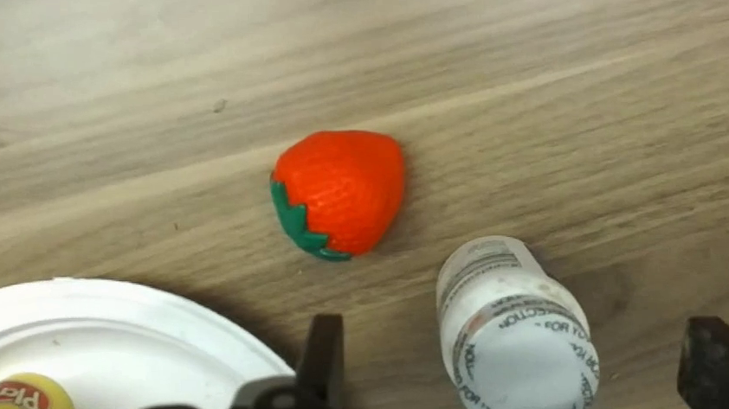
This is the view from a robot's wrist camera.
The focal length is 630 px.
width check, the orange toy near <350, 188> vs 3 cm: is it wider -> yes
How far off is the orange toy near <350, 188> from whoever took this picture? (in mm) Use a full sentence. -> The orange toy near <350, 188> sits 210 mm from the camera.
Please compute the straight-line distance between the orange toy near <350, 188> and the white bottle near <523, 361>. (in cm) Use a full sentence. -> The direct distance between the orange toy near <350, 188> and the white bottle near <523, 361> works out to 8.0 cm.
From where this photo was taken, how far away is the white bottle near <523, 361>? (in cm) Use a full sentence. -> In camera coordinates, the white bottle near <523, 361> has a depth of 17.4 cm.
